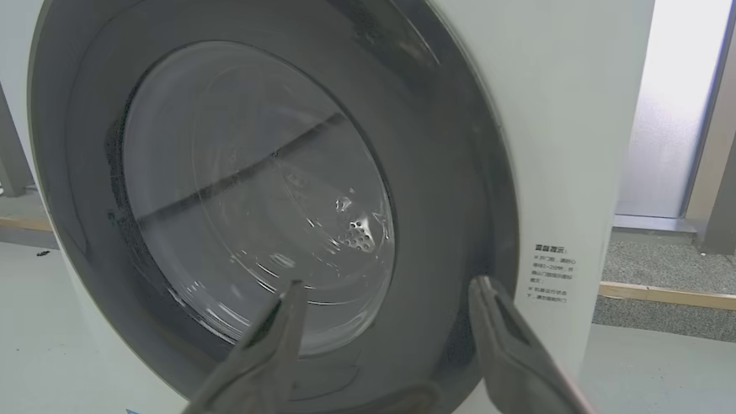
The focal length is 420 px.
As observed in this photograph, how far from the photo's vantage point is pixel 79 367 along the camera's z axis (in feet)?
3.150

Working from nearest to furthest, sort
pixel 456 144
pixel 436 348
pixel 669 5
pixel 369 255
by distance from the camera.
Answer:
pixel 456 144
pixel 436 348
pixel 369 255
pixel 669 5

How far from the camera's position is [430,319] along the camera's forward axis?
32.4 cm

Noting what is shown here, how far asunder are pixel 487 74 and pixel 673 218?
1.246 meters

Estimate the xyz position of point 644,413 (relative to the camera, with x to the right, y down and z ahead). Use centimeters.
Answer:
(52.8, 39.4, 73.1)

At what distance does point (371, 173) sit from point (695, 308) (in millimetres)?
987

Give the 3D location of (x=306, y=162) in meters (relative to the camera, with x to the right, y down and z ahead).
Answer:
(-0.057, -0.041, 0.393)

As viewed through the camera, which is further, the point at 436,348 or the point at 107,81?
the point at 107,81

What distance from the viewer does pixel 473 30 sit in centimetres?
28.4

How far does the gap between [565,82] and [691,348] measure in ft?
3.181

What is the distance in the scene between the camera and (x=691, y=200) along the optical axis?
1151 millimetres

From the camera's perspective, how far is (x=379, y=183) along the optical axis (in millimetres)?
342

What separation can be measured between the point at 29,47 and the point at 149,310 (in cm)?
30.0

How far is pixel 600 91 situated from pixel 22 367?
1281mm

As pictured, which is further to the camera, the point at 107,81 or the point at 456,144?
the point at 107,81

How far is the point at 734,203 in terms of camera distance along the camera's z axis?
1.012 metres

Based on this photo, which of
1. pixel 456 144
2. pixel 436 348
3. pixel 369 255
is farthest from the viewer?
pixel 369 255

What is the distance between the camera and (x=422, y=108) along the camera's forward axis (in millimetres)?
275

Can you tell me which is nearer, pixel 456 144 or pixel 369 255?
pixel 456 144

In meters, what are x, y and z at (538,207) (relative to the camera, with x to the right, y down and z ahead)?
(0.128, 0.000, 0.305)

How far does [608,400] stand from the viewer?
2.510 ft

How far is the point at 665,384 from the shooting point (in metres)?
0.798
